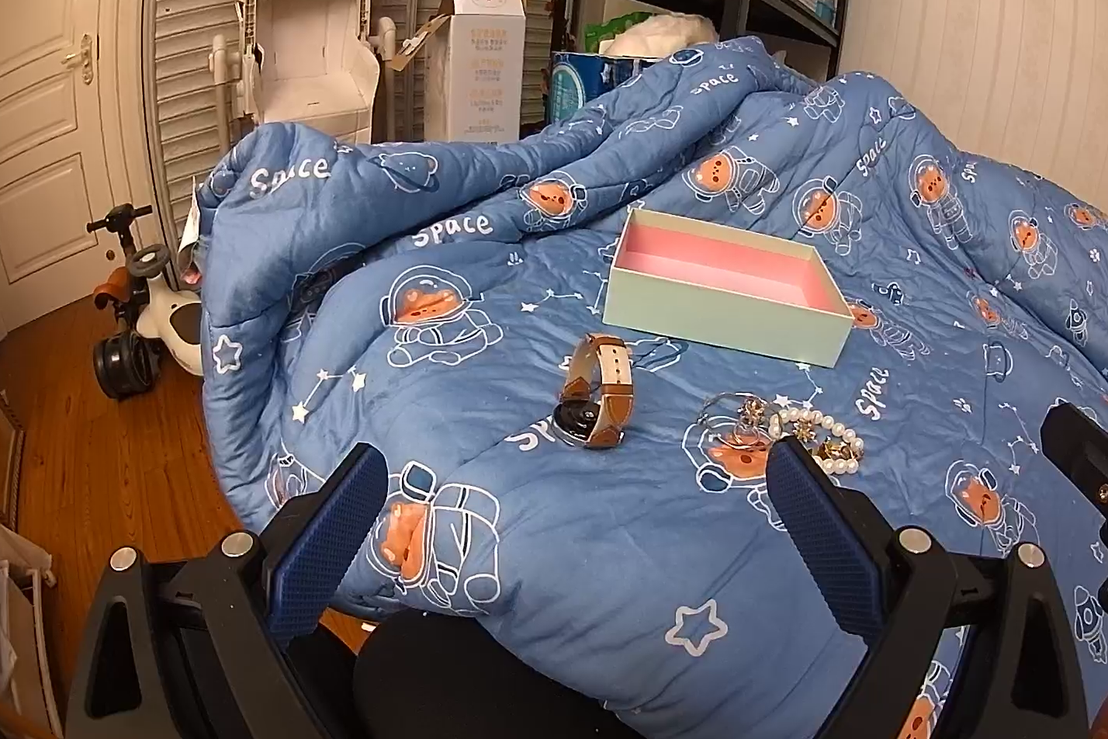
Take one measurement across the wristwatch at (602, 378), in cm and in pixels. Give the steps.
True size ≈ 6.3 cm
Opposite edges: (581, 446), (616, 337)
Size in pixels = √((616 - 581)² + (446 - 337)²) = 114 px
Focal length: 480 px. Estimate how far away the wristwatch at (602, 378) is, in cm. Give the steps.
Distance = focal length · true size / size in pixels = 480 · 6.3 / 114 = 26.5 cm
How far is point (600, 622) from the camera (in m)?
0.169
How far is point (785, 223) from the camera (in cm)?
52.9
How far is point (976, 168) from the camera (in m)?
0.524
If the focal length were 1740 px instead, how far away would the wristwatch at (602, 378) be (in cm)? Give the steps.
Distance = focal length · true size / size in pixels = 1740 · 6.3 / 114 = 96.2 cm
